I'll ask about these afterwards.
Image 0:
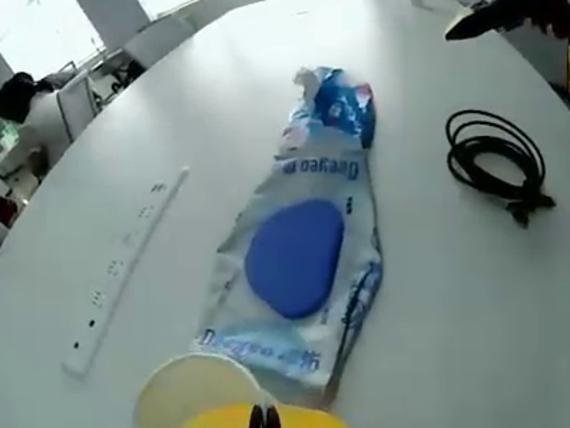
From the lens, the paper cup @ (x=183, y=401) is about 10.7 cm away.
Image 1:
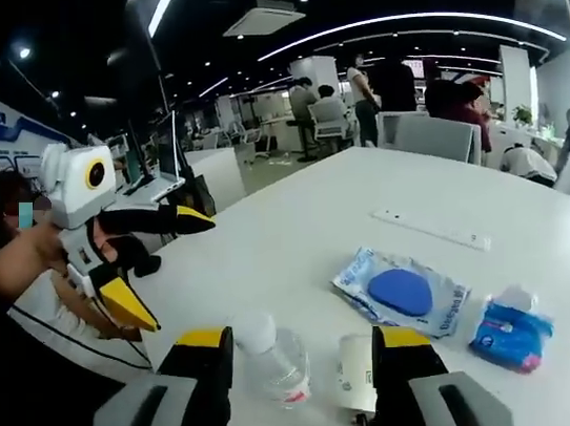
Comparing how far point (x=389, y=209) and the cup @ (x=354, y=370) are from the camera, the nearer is the cup @ (x=354, y=370).
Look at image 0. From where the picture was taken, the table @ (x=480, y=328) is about 17.4 cm away.
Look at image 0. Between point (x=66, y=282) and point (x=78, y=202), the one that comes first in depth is point (x=66, y=282).
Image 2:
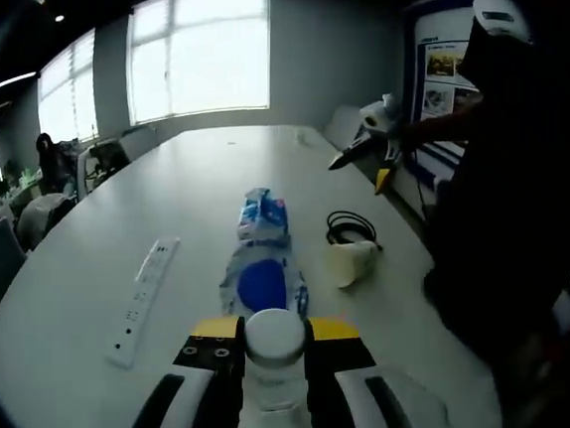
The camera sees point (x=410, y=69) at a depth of 172.1 cm.
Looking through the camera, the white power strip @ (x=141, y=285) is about 31.6 cm away.
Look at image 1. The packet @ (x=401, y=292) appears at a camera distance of 29.5 cm.
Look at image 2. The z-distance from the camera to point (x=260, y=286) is 31.8 cm.
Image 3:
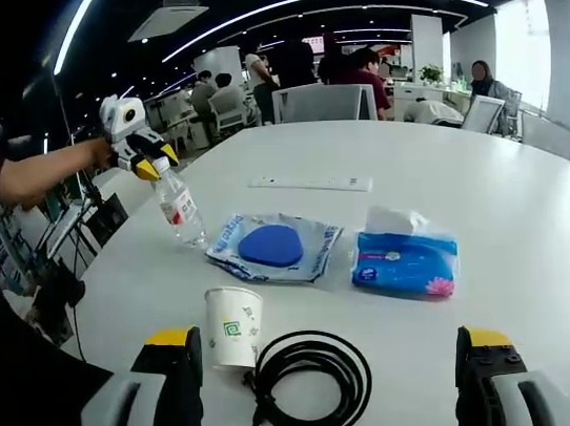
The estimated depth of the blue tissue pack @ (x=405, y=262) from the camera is 24.4 cm.
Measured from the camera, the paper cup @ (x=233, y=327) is 20.1 cm away.
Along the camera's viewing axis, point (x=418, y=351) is 17.6 cm out.
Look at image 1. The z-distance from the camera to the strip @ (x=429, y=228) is 42.9 cm.
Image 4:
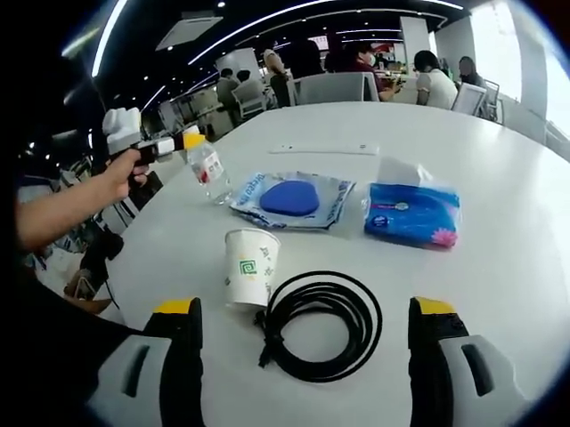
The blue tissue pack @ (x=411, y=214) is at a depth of 22.1 cm.
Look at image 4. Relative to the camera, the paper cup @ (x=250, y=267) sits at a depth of 19.0 cm.
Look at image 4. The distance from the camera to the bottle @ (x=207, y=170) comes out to 32.7 cm.
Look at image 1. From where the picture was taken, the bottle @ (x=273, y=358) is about 13.0 cm away.
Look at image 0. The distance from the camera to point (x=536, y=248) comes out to 19.4 cm.
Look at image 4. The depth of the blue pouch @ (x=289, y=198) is 32.7 cm.
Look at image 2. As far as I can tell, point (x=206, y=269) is 36.5 cm from the camera.
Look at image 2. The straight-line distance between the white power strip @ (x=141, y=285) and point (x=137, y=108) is 286.1 cm.
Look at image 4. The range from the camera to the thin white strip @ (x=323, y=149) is 46.7 cm.
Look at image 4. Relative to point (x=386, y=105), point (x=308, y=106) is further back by 18.2 cm.
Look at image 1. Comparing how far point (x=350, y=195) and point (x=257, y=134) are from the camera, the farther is point (x=257, y=134).
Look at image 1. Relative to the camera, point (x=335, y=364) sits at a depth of 23.6 cm.
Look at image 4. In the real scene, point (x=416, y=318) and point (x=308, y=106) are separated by 103.6 cm, point to point.
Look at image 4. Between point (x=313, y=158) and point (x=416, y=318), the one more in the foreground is point (x=416, y=318).
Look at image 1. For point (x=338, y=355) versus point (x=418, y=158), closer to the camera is point (x=338, y=355).
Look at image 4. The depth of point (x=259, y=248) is 20.5 cm.
